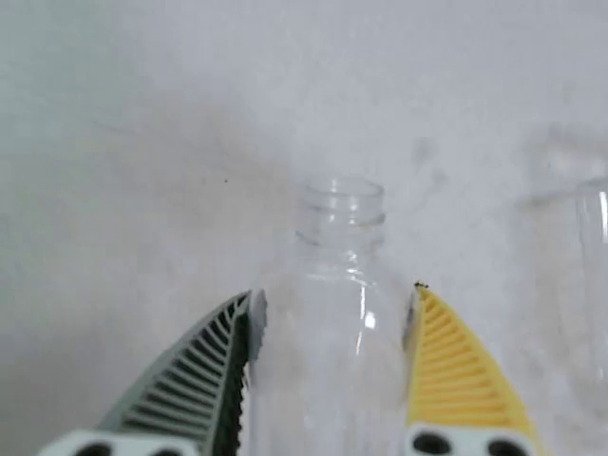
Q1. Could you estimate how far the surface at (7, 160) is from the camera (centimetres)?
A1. 20.1 centimetres

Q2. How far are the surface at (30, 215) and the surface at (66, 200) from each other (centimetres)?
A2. 1.8 centimetres

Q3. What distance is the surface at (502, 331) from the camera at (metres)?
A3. 0.190 metres

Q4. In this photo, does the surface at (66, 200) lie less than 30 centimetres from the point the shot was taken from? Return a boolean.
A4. true

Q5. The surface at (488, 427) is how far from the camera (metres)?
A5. 0.078 metres

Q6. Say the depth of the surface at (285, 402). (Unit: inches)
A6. 5.7 inches

